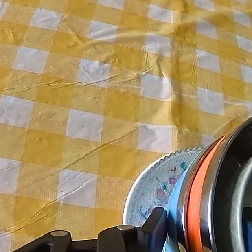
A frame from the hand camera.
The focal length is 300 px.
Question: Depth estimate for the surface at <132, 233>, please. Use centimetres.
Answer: The depth is 10.7 cm.

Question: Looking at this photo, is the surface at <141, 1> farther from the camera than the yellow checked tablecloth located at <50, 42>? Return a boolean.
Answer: True

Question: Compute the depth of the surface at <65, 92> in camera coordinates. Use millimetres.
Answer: The camera is 272 mm from the surface at <65, 92>.

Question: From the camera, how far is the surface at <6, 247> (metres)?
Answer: That's 0.200 m.

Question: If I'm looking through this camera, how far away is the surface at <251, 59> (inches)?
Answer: It's roughly 14.7 in from the lens.

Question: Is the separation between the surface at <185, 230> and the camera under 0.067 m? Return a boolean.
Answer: False

